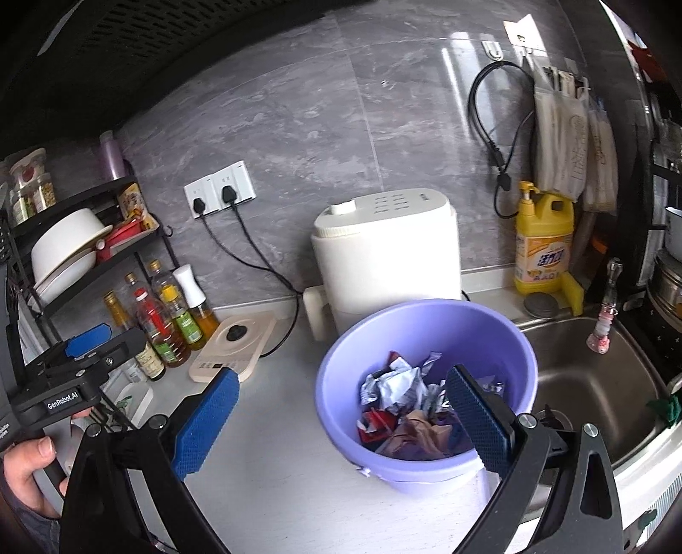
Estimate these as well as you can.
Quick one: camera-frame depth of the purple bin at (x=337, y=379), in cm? 24.8 cm
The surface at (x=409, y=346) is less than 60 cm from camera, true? Yes
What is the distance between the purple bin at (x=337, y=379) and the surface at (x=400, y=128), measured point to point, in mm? 440 mm
